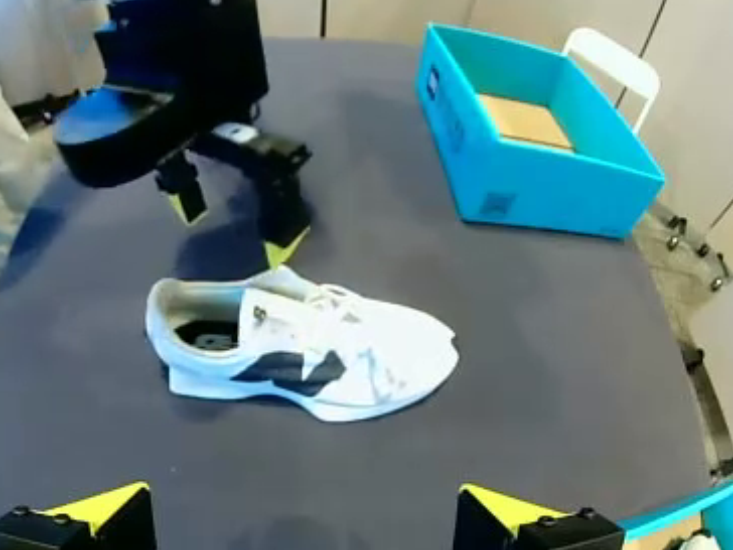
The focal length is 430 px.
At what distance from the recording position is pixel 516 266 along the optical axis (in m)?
0.537

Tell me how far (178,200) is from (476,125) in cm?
37.7

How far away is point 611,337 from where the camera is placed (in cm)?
49.9

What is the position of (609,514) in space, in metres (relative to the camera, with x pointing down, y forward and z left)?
(0.250, 0.364, -0.286)

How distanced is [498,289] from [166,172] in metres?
0.396

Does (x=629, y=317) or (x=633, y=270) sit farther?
(x=633, y=270)

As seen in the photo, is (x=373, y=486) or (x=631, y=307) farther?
(x=631, y=307)

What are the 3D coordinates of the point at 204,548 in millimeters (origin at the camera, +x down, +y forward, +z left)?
(241, 298, 139)

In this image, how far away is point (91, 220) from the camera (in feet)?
1.628

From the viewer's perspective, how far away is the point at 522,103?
804 millimetres

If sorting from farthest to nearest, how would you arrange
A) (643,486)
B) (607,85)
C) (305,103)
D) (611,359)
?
1. (607,85)
2. (305,103)
3. (611,359)
4. (643,486)

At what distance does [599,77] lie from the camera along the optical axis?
163.9 centimetres

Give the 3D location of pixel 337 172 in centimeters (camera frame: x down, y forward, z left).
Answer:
(-14.7, 59.4, 3.9)

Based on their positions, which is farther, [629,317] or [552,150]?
[629,317]

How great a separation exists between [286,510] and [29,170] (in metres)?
1.378

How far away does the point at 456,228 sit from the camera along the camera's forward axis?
0.560 meters

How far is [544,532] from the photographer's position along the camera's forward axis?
0.072 m

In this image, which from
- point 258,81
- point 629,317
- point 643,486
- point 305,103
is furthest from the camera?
point 305,103

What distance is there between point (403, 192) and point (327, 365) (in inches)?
12.39

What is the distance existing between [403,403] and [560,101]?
0.709 metres

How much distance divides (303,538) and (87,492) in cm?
21.8

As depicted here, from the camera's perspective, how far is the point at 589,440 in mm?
412

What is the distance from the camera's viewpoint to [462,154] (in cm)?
55.7
